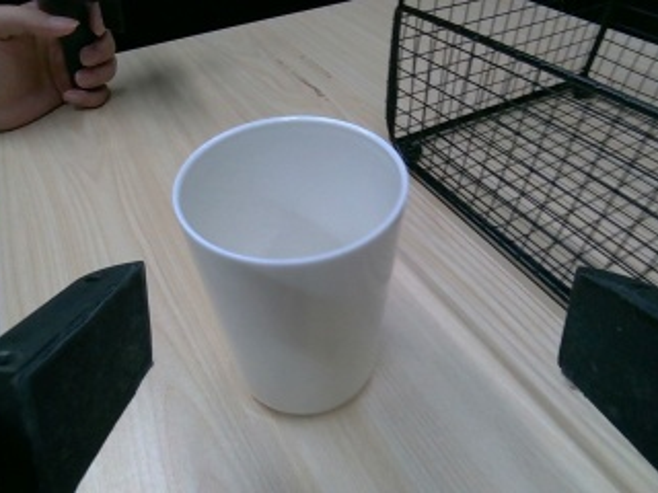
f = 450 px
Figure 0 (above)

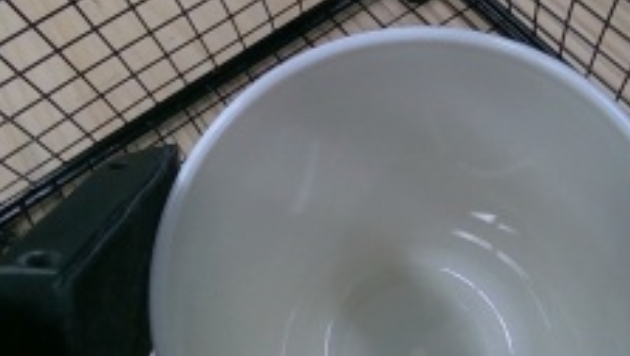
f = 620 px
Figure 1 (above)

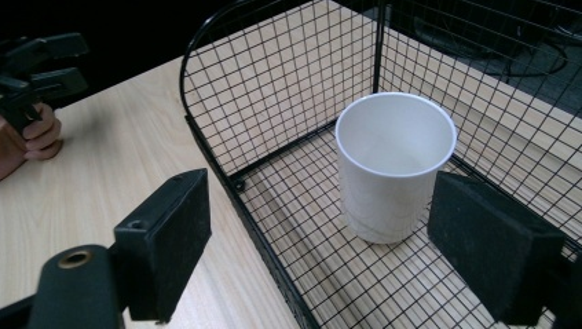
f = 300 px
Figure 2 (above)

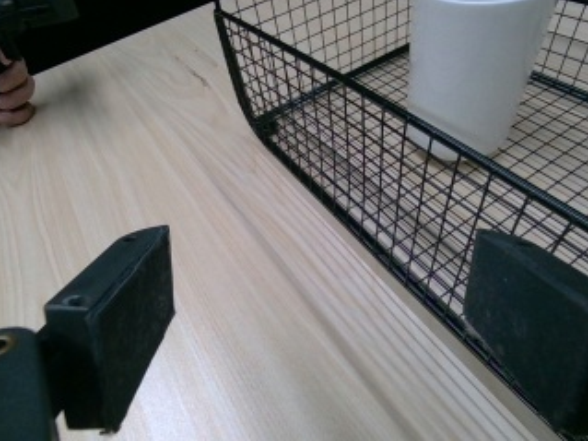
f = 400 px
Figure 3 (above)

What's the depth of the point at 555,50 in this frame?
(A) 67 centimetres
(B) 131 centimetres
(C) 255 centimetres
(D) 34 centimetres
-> (D)
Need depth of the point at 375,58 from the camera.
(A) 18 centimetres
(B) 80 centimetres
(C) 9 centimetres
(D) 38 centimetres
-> (D)
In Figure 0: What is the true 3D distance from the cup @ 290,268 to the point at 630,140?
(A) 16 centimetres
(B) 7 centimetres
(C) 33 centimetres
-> (C)
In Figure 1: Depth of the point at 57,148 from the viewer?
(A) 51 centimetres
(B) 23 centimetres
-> (B)
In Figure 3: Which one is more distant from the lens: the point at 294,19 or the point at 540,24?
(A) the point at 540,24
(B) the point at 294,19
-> (B)
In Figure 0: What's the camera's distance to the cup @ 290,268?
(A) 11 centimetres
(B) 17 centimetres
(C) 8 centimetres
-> (A)
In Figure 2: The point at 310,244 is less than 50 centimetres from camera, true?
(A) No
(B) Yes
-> (B)
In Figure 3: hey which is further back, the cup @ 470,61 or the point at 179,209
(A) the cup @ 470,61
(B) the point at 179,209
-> (B)
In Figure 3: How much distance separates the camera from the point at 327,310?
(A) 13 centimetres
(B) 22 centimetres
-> (B)
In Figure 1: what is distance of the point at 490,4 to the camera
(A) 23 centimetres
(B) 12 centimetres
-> (A)
